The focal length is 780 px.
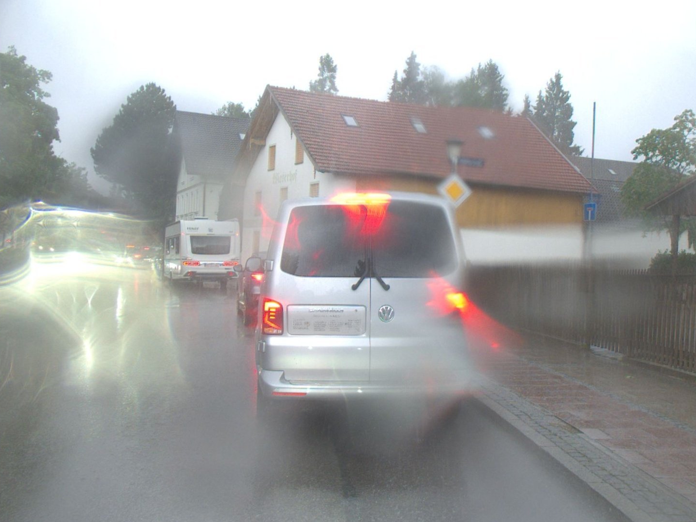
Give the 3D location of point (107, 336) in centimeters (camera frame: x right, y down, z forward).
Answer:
(-424, 126, 1381)

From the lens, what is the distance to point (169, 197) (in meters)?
80.2

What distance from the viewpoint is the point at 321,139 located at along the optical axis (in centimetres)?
3646

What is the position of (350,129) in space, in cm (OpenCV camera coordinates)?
(14, -614, 3821)

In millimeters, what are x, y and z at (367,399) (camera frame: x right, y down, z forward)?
(157, 1045, 6189)

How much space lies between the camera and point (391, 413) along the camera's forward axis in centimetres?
625

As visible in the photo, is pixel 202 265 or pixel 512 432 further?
pixel 202 265

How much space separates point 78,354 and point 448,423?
23.5ft

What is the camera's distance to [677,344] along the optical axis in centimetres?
934

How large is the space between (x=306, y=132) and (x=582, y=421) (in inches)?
1223

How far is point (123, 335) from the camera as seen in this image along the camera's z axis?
13686 millimetres

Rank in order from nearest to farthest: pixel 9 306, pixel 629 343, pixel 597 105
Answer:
1. pixel 629 343
2. pixel 9 306
3. pixel 597 105

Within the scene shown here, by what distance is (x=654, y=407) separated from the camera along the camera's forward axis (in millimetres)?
7125

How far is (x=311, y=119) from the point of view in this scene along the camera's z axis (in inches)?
1494

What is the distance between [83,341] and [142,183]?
6743 centimetres

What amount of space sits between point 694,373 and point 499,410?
12.2 ft

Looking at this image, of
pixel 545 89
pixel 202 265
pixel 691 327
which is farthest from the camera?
pixel 202 265

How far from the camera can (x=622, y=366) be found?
10.2m

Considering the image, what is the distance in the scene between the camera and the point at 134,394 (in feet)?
26.8

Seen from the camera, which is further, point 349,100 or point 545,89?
point 349,100

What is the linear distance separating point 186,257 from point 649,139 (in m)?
18.5

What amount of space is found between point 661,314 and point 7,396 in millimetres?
7631

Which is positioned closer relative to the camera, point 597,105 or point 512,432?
point 512,432
